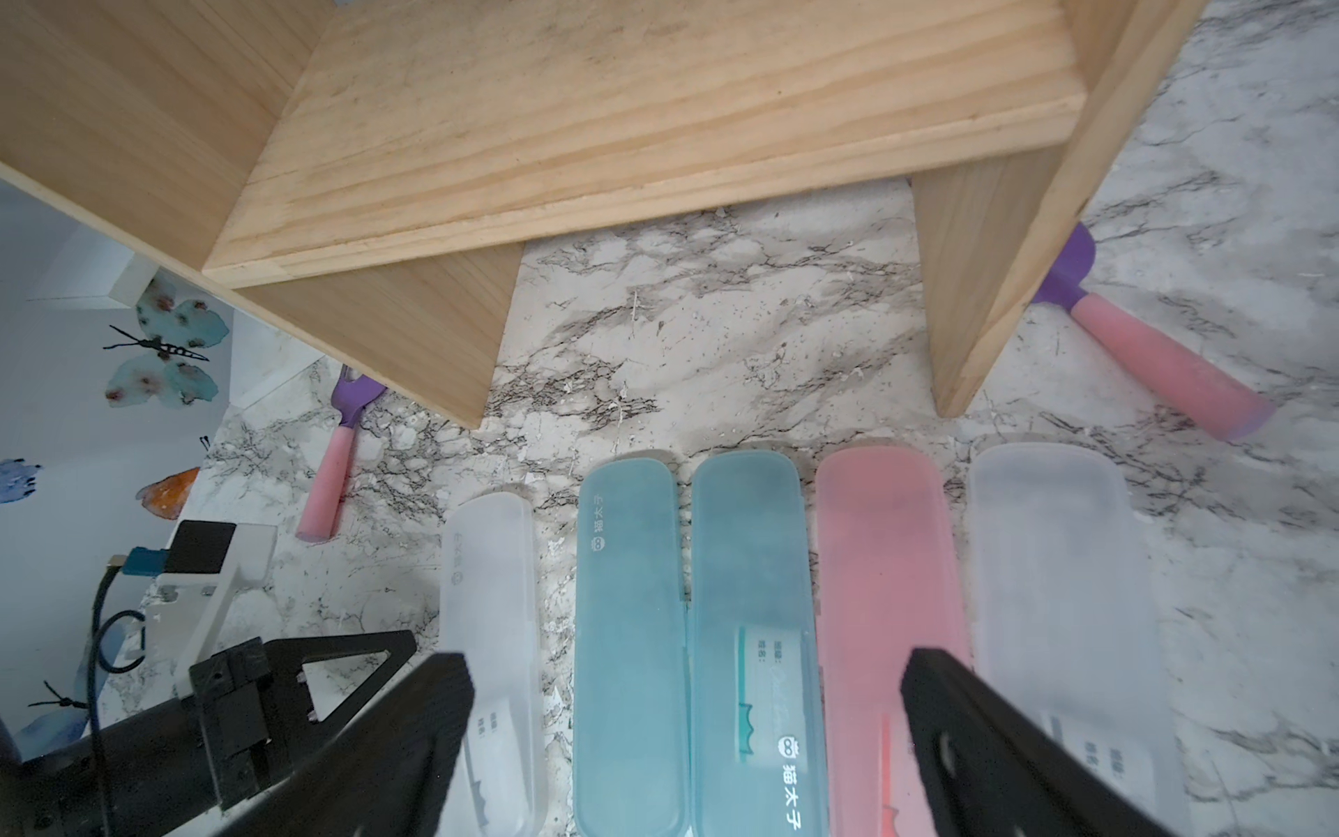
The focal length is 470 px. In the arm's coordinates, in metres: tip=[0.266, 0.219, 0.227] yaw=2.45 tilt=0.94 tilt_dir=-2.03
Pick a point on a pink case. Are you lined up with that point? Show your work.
Pink case: pixel (890, 594)
Where the gripper would land, going straight down: (779, 663)
Gap right in the picture ≈ 0.067 m
Gap up in the picture ≈ 0.036 m
Picture right, in the arm's axes = (cos(yaw), sin(yaw)) = (cos(2.45), sin(2.45)) = (-0.770, 0.638)
Picture up, in the arm's axes = (-sin(yaw), cos(yaw)) = (-0.638, -0.770)
Move = gap right × picture right + gap up × picture up = 0.067 × (-0.770, 0.638) + 0.036 × (-0.638, -0.770) = (-0.075, 0.015) m
Target = tip + move = (0.266, 0.219) + (-0.075, 0.015) = (0.191, 0.234) m
Distance to move = √((-0.075)² + 0.015²) = 0.076 m
Lined up (within 0.02 m)? 0.076 ≥ 0.02, so no
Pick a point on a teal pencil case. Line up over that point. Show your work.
Teal pencil case: pixel (630, 707)
Where the gripper would land, going straight down: (779, 663)
Gap right in the picture ≈ -0.095 m
Gap up in the picture ≈ -0.024 m
Picture right, in the arm's axes = (cos(yaw), sin(yaw)) = (cos(2.45), sin(2.45)) = (-0.770, 0.638)
Picture up, in the arm's axes = (-sin(yaw), cos(yaw)) = (-0.638, -0.770)
Move = gap right × picture right + gap up × picture up = -0.095 × (-0.770, 0.638) + (-0.024) × (-0.638, -0.770) = (0.088, -0.042) m
Target = tip + move = (0.266, 0.219) + (0.088, -0.042) = (0.354, 0.177) m
Distance to move = √(0.088² + (-0.042)²) = 0.098 m
Lined up before the move (within 0.02 m)? 0.098 ≥ 0.02, so no
